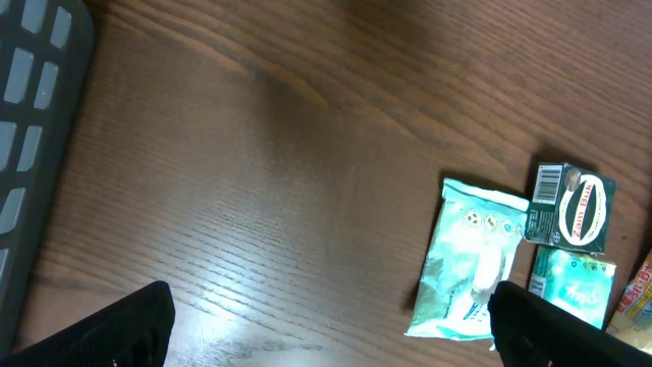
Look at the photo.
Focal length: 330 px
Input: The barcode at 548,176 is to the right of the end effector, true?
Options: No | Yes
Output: Yes
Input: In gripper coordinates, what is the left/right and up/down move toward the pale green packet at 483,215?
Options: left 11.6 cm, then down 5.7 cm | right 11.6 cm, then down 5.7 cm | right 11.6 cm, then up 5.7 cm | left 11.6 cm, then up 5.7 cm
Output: right 11.6 cm, then down 5.7 cm
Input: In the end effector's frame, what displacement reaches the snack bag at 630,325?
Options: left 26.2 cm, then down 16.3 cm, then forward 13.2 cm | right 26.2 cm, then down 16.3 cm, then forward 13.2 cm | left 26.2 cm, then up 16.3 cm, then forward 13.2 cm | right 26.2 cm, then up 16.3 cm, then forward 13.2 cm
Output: right 26.2 cm, then down 16.3 cm, then forward 13.2 cm
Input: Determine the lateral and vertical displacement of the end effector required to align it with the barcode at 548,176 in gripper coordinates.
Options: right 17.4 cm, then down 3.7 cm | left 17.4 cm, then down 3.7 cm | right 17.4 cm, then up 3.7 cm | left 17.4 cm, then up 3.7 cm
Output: right 17.4 cm, then down 3.7 cm
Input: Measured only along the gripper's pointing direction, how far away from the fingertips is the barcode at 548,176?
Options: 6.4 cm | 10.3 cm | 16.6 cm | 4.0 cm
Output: 16.6 cm
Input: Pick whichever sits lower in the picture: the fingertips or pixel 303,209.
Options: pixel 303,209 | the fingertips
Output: the fingertips
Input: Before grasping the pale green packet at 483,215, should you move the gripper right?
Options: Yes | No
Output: Yes
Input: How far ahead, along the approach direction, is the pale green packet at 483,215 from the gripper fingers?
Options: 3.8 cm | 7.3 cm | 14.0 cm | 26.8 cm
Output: 14.0 cm
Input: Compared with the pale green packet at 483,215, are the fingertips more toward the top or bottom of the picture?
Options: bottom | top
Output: bottom
